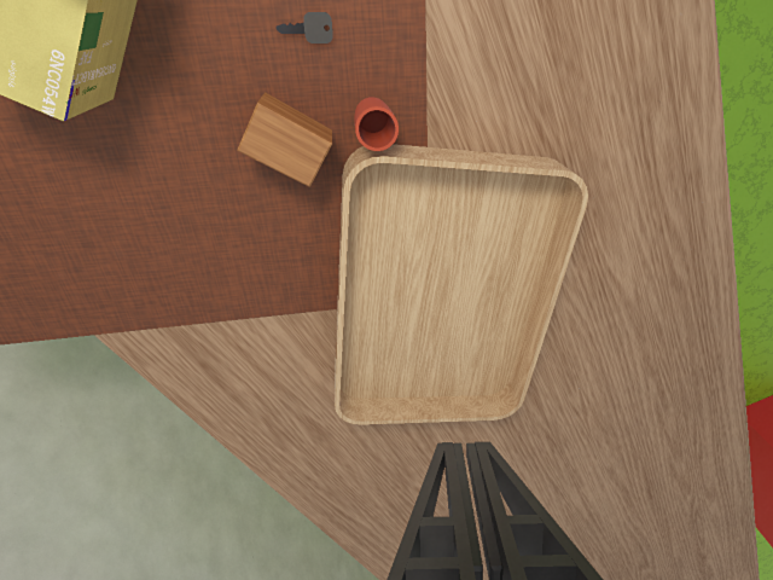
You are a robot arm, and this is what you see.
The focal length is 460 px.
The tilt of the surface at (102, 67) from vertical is 0 degrees.
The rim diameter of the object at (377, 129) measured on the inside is 2.6 cm.
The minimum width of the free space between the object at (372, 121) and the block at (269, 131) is 1.8 cm.
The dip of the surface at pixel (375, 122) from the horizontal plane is 0 degrees.
